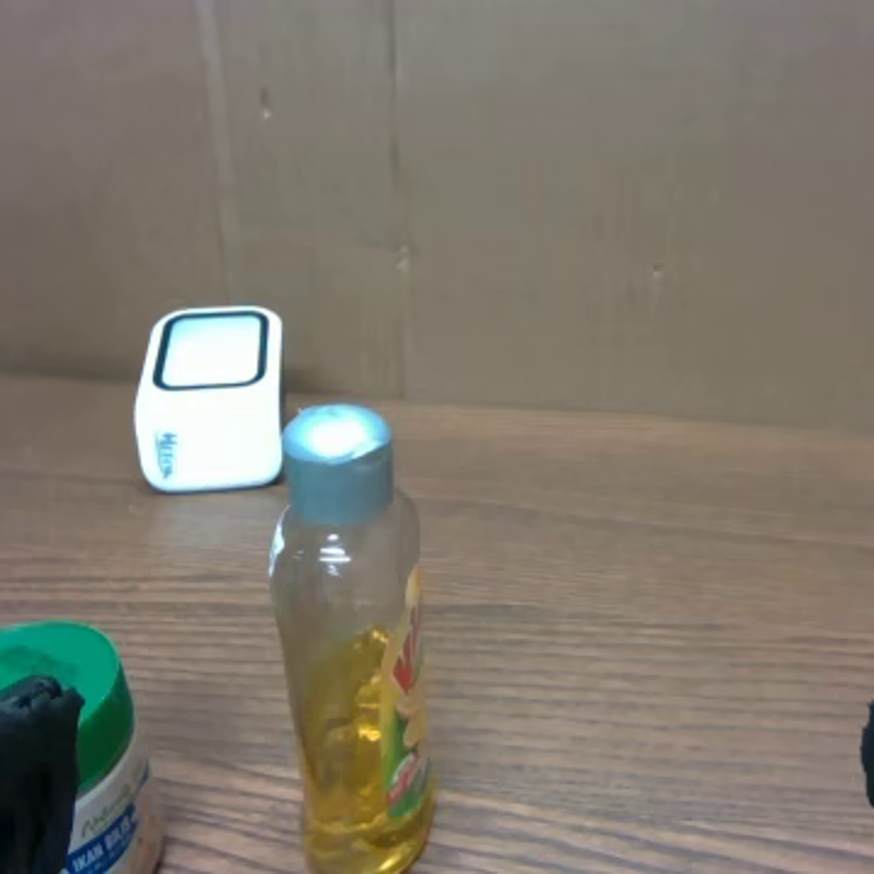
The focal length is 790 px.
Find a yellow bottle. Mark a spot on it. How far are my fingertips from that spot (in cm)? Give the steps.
Where the fingertips would meet: pixel (489, 722), depth ≈ 9.5 cm
Yellow bottle: pixel (343, 547), depth ≈ 22.5 cm
Forward = object depth - fingertip depth = 22.5 - 9.5 = 13.0 cm
Right of the fingertips ≈ -4.2 cm
Down from the fingertips ≈ -0.2 cm
Straight-line distance = √(forward² + right² + down²) = √(13.0² + (-4.2)² + (-0.2)²) = 13.7 cm
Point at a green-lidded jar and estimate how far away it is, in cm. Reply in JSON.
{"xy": [64, 651], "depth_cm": 25.3}
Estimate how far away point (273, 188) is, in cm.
60.4
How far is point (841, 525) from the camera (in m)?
0.484
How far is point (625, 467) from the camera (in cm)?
54.9
